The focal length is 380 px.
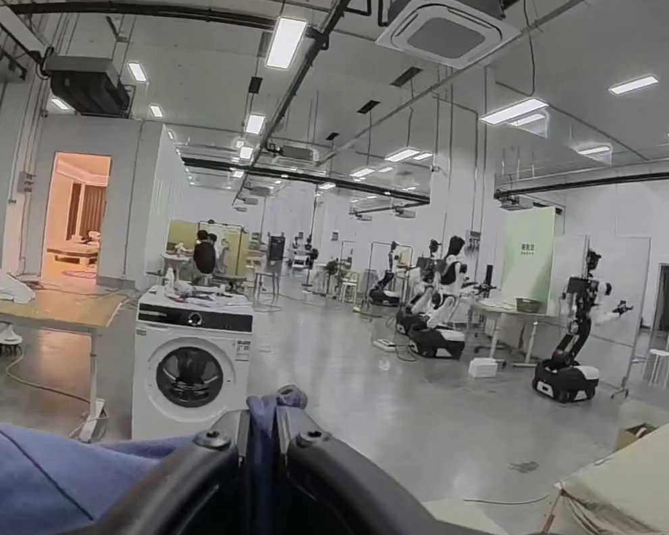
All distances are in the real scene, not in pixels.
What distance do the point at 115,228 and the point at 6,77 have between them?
3323mm

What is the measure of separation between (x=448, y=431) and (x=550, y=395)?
162.4cm

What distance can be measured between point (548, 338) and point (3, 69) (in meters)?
8.774

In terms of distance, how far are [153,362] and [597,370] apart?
4.221 meters

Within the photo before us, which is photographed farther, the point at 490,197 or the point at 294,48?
the point at 490,197

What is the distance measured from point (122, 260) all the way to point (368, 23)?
20.039 ft

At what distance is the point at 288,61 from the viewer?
13.894ft

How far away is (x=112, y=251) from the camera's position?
5909mm

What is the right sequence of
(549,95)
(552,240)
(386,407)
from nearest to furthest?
1. (386,407)
2. (552,240)
3. (549,95)

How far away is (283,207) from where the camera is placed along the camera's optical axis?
8.447m

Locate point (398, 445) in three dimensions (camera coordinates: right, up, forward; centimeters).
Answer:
(46.2, -119.2, 241.9)

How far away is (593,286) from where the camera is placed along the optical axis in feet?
11.475

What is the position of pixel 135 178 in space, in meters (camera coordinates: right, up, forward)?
(-3.437, 1.547, 5.928)

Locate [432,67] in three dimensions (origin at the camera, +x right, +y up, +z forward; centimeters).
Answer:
(220.5, 413.3, 725.7)

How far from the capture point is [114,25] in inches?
224.82

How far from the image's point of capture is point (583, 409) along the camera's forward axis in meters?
3.201

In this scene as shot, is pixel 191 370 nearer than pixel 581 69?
Yes

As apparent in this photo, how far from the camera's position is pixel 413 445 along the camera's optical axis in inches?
95.44

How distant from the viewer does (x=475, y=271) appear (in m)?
7.022

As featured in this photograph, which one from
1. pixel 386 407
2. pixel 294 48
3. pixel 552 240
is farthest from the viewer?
pixel 552 240

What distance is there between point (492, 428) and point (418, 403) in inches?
27.57

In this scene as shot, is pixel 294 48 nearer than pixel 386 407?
No

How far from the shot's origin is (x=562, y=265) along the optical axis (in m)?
4.416
